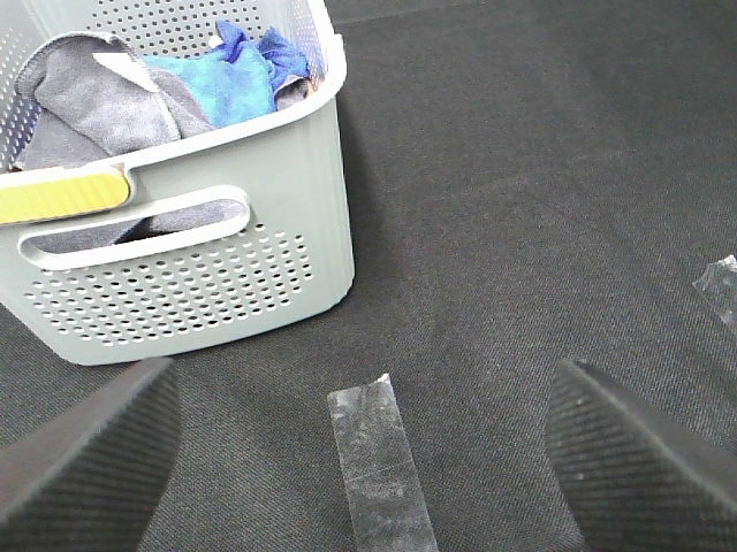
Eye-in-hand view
Can you see a yellow label?
=> Yes.
Give the pixel coordinates of any grey-lavender towel. Write 'not visible' for anything that's not in the picture.
=> <98, 104>
At what distance from the camera does point <531, 71> appear, in cm? Roughly is fine. Just the number.
=> 61
Which has the larger distance to the camera, point <281, 189> or point <582, 291>?
=> point <582, 291>
What's the distance to the perforated grey basket seen at <209, 270> from the camera position, in cm? Roughly is fine. Just the number. Write 'not visible' for anything that's not in the picture.
=> 34
Give me the depth of the bright blue cloth seen at <232, 75>. Report lengths in cm. Roughly is fine. Just the number. Write 'not visible' for anything that's not in the picture.
=> 53
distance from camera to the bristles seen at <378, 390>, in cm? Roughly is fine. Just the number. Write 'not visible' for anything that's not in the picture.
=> not visible
